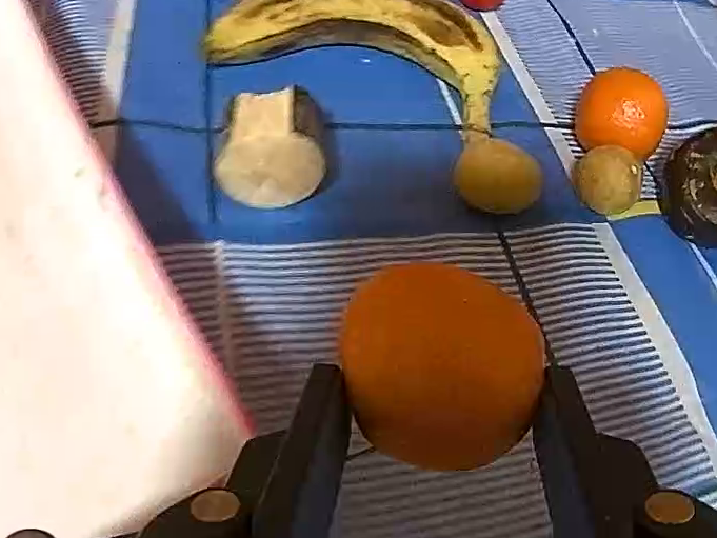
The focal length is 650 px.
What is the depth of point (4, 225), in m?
0.169
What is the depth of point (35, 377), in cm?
14.4
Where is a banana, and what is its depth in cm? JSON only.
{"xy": [329, 7], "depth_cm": 24.4}
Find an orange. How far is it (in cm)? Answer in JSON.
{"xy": [440, 354], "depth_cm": 10.8}
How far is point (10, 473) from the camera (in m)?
0.126
